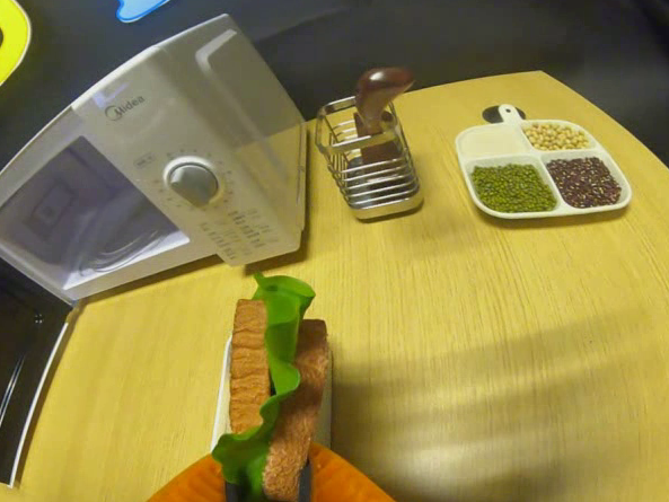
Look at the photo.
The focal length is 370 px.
- estimated depth of the point at (120, 139): 21.9 centimetres
- farther item, the point at (422, 434) vs the point at (346, 291): The point at (346, 291)
- point-to-point distance the point at (179, 310)–the point at (351, 382): 22.6 centimetres
- the point at (40, 498) distance from viewpoint: 22.8 centimetres
- lens-to-point at (179, 310) distance: 36.7 centimetres
- extra depth of the point at (3, 161) over the point at (351, 382): 28.4 centimetres
